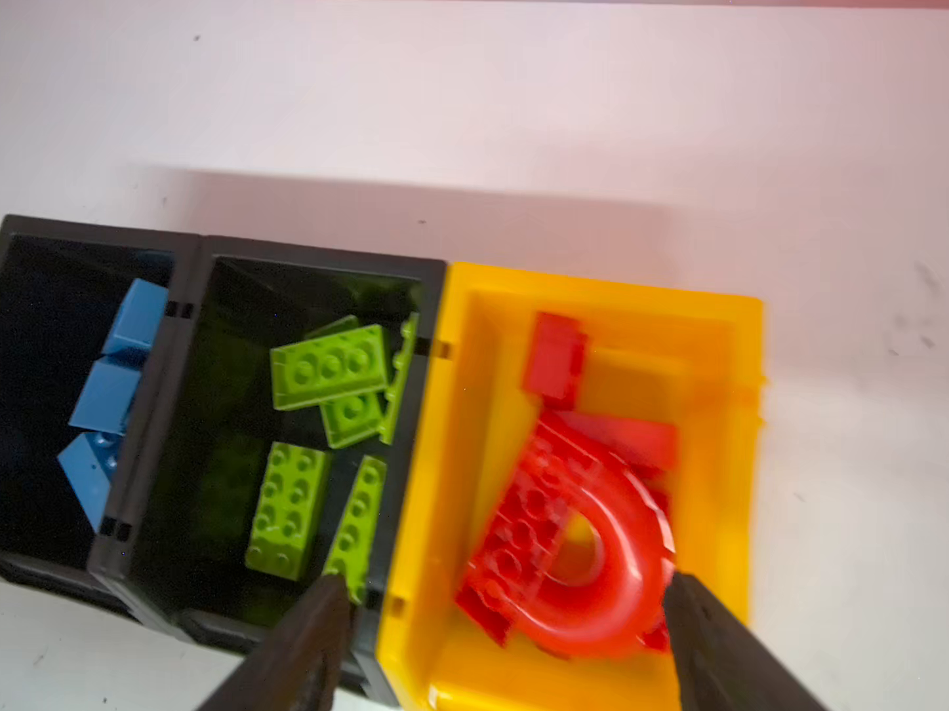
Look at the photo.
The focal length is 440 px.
### If you average the pixel positions of the green brick located at (326, 367) and the blue brick located at (100, 413), is the result to the left or right of the blue brick located at (100, 413)?
right

### A curtain is raised over the photo from its bottom edge. Which of the green brick located at (326, 367) or the lime green lego located at (292, 493) gets covered first?
the lime green lego

### Would shifting the blue brick located at (100, 413) to the right, in the camera's view, reduce its clearance from the lime green lego located at (292, 493)?
yes

